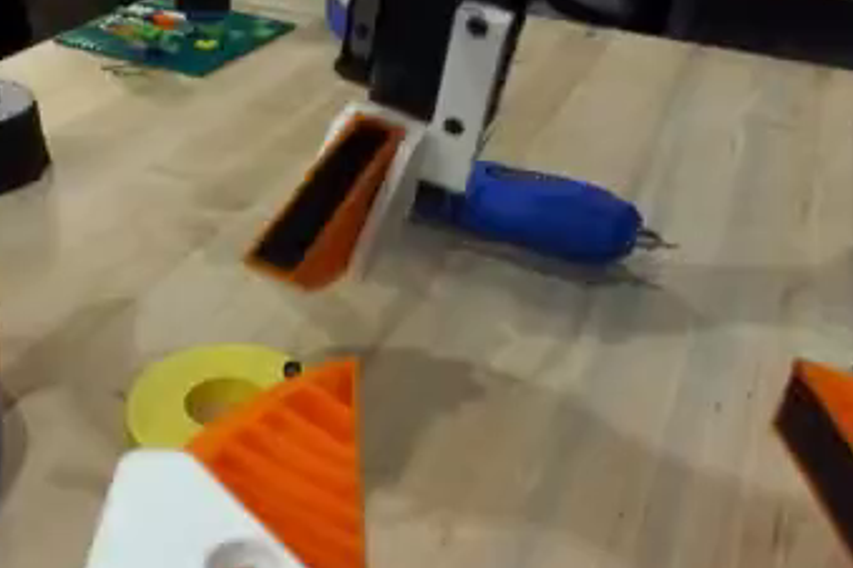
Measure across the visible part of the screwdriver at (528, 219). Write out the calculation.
Real size ≈ 4.6 cm
Opposite edges: (521, 247), (541, 172)
Size in pixels = √((541 - 521)² + (247 - 172)²) = 78 px
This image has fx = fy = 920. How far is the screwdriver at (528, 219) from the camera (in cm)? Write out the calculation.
Distance = focal length × real size / size in pixels = 920 × 4.6 / 78 = 54.3 cm
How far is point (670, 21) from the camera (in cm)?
164.9
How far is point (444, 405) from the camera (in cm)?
44.3
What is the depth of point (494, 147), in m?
0.69
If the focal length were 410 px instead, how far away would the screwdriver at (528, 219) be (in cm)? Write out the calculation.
Distance = focal length × real size / size in pixels = 410 × 4.6 / 78 = 24.2 cm
